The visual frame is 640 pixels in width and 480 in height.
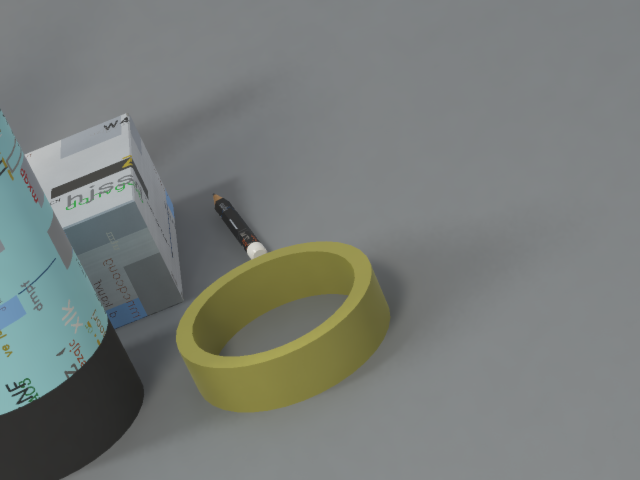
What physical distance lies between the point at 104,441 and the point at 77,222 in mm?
116

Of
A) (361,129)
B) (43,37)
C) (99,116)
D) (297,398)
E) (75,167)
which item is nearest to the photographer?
(297,398)

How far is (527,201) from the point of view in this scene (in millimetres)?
780

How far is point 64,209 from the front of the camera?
811mm

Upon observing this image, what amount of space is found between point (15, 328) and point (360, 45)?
1.247 feet

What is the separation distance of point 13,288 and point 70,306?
31 millimetres

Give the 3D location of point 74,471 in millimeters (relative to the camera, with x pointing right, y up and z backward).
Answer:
(-105, -99, -726)

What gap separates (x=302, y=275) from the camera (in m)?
0.774

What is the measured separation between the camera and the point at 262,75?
1025 mm

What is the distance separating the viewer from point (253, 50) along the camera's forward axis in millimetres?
1066

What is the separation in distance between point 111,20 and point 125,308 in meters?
0.448

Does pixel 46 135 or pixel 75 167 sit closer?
pixel 75 167

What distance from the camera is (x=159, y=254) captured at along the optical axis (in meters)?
0.805

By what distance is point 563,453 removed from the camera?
616 millimetres

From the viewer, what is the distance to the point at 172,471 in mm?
699

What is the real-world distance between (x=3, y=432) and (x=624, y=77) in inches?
14.01

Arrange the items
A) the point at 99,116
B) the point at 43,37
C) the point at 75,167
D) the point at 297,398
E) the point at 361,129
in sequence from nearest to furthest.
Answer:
1. the point at 297,398
2. the point at 75,167
3. the point at 361,129
4. the point at 99,116
5. the point at 43,37

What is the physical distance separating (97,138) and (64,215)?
3.09 inches

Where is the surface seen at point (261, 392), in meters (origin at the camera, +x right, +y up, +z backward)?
(-0.024, -0.064, -0.707)

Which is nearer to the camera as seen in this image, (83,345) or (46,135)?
(83,345)

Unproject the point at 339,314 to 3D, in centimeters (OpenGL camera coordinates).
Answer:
(0.8, -3.1, -70.8)

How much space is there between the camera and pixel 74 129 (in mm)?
1064
